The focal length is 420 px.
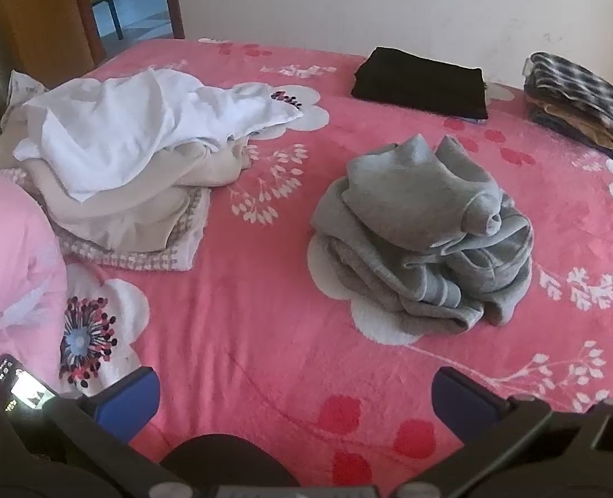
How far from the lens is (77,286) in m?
0.551

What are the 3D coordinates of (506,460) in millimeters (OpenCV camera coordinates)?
(39, 40, 68)

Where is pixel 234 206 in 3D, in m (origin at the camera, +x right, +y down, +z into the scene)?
(-0.109, -0.065, 0.644)

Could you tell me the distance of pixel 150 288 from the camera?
55.1cm

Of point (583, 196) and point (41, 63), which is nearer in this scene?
point (583, 196)

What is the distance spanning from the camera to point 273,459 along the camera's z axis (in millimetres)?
401

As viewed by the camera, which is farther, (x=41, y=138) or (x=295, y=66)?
(x=295, y=66)

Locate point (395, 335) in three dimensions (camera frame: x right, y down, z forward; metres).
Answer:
(0.109, 0.105, 0.506)

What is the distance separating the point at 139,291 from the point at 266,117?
43.0cm

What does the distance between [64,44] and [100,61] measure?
32.7 centimetres

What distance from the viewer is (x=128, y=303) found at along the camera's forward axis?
53.3 centimetres

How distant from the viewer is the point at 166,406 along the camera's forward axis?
44.8 centimetres

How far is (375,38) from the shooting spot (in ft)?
5.495

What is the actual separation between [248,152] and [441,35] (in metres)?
1.281

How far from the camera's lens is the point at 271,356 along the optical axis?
0.492 metres

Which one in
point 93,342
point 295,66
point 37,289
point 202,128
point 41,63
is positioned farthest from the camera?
point 41,63

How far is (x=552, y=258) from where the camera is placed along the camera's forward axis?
571 millimetres

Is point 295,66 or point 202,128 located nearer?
point 202,128

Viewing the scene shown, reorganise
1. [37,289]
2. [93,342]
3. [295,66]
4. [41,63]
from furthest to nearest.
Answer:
[41,63] → [295,66] → [93,342] → [37,289]

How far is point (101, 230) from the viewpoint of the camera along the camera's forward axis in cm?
55.0

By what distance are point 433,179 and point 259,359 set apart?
28.9cm

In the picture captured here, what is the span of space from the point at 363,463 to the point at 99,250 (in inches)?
18.07

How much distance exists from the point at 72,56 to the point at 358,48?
153.5cm
